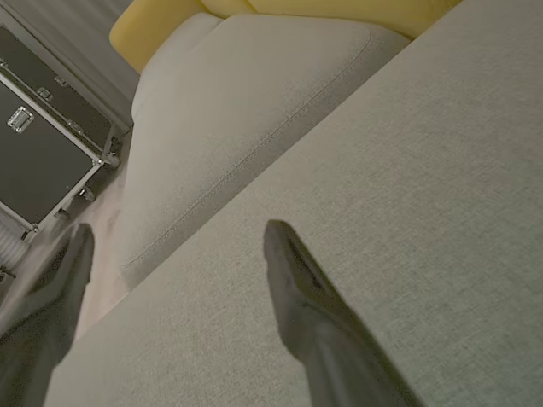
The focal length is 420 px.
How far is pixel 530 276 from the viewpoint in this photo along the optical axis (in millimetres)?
203

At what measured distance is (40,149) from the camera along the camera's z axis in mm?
2405

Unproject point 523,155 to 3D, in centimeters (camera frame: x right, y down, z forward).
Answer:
(12.7, -2.5, 25.0)

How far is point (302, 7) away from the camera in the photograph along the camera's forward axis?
37.59 inches

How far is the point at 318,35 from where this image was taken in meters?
0.700

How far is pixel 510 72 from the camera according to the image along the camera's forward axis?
0.306 metres

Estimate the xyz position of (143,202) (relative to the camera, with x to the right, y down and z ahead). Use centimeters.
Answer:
(-22.0, -0.1, 70.1)

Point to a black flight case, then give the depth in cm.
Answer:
(2, 125), 228.7 cm

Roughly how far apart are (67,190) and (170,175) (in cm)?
219.9

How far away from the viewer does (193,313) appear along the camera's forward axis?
332mm

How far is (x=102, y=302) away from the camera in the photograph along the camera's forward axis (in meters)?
1.453

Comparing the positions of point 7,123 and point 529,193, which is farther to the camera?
point 7,123

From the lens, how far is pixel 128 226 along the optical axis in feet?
2.268

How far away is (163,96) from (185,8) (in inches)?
62.38

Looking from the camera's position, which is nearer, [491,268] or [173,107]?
[491,268]

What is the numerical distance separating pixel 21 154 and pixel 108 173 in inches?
25.10

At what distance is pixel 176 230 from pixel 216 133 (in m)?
0.170

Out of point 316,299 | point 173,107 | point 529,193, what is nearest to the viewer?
point 316,299
